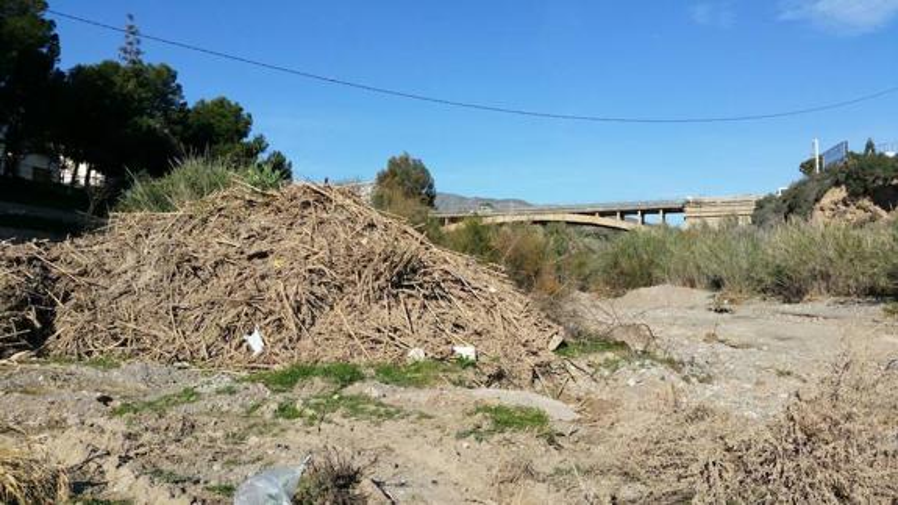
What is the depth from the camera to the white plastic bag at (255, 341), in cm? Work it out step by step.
Edge pixels: (249, 332), (262, 353)
Real size across the line of sight: about 24.6 cm
Size in the image = sqrt((262 - 249)^2 + (353 - 332)^2) = 25 px
Focal length: about 870 px
Distance from the camera = focal length * real size / size in the image = 870 * 24.6 / 25 = 856.1 cm
